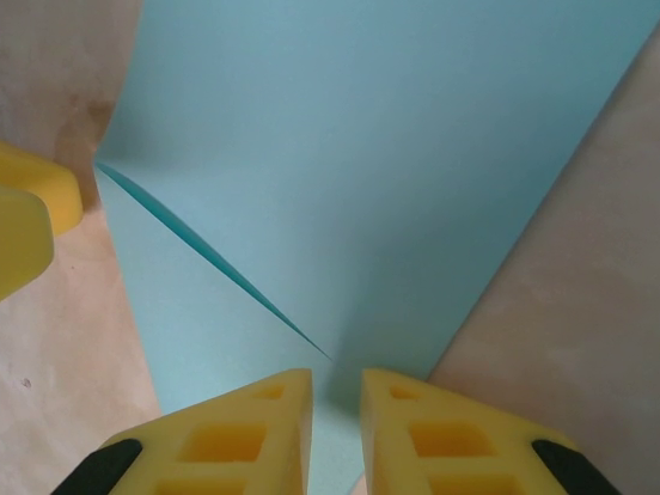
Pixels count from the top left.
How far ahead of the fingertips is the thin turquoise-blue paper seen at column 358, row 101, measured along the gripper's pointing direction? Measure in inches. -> 0.8 inches
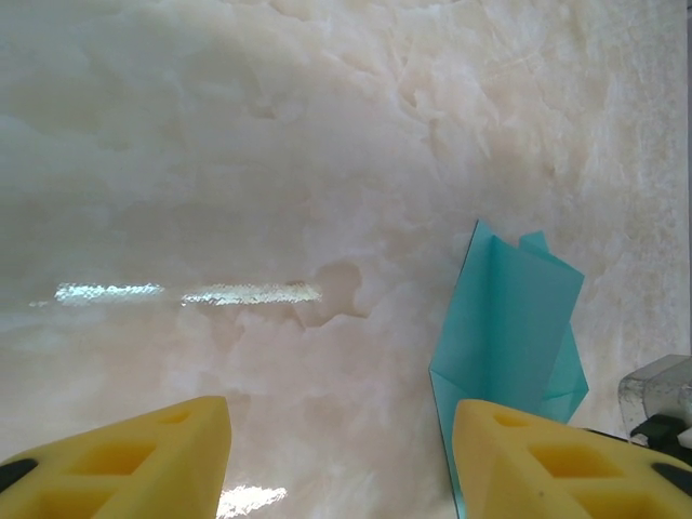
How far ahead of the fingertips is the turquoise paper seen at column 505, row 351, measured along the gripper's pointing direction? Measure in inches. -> 5.1 inches
